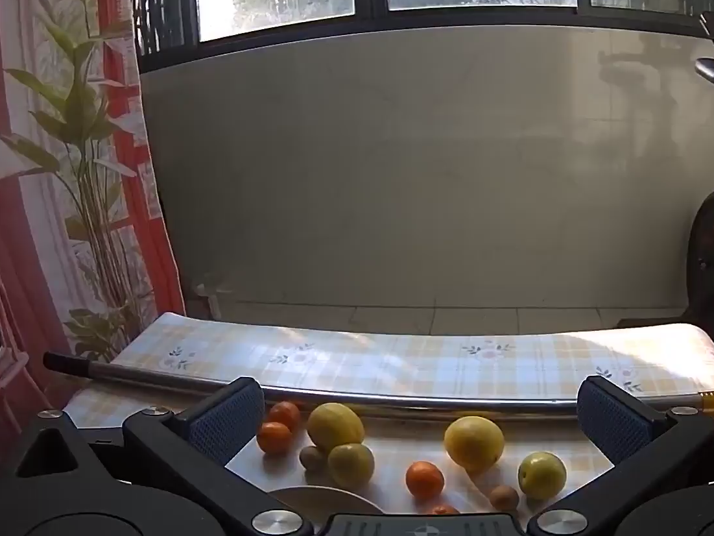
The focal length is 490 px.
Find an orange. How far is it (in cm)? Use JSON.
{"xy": [423, 474], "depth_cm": 43.4}
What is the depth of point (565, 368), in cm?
62.3
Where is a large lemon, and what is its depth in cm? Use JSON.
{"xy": [473, 442], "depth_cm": 45.0}
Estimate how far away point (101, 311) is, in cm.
97.0
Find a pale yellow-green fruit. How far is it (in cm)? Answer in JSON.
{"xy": [541, 471], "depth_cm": 40.9}
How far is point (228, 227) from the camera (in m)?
1.788
